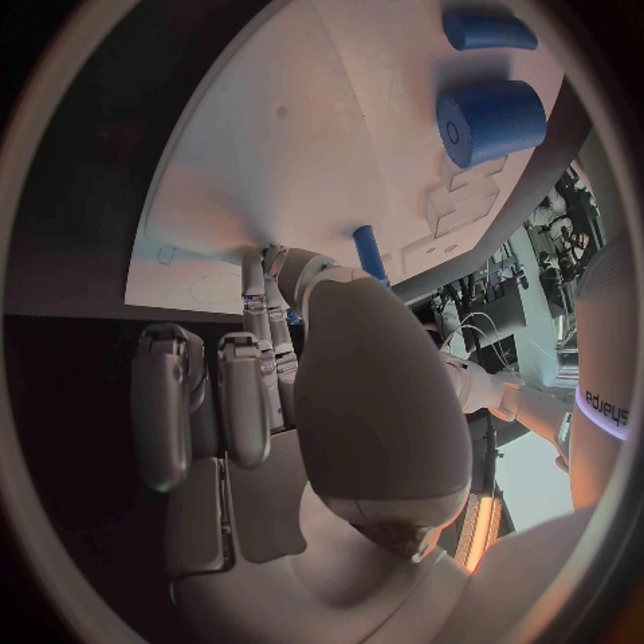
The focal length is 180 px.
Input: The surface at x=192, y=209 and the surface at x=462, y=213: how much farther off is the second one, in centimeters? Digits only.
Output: 4.2
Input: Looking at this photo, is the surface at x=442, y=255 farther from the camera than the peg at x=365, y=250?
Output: yes
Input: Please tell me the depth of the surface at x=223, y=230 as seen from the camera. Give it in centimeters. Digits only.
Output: 10.6
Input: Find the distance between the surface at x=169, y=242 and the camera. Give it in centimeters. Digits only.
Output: 9.3
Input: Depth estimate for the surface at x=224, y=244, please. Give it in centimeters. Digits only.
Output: 11.9
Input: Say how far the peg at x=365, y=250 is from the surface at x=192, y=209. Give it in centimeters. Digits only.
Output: 11.6
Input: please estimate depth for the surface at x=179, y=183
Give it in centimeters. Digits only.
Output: 6.5
